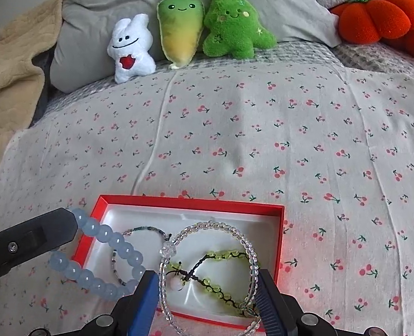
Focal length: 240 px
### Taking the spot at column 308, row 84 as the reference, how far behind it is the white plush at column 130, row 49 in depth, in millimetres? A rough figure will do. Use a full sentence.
Measured from the camera, the white plush at column 130, row 49 sits behind the spot at column 308, row 84 by 185 millimeters.

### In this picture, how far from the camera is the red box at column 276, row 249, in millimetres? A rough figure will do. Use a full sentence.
From the lens, the red box at column 276, row 249 is about 159 millimeters away.

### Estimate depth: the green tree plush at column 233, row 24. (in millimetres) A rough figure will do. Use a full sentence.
The distance between the lens and the green tree plush at column 233, row 24 is 446 millimeters.

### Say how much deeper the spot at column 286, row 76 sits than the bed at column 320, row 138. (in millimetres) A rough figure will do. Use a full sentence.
The distance from the camera to the spot at column 286, row 76 minus the distance to the bed at column 320, row 138 comes out to 60 millimeters.

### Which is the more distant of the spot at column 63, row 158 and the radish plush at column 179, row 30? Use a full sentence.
Of the spot at column 63, row 158 and the radish plush at column 179, row 30, the one with the larger depth is the radish plush at column 179, row 30.

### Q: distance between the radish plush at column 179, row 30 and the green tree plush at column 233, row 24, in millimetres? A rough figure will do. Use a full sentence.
In the real scene, the radish plush at column 179, row 30 and the green tree plush at column 233, row 24 are separated by 118 millimeters, point to point.

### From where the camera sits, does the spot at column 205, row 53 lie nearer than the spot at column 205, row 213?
No

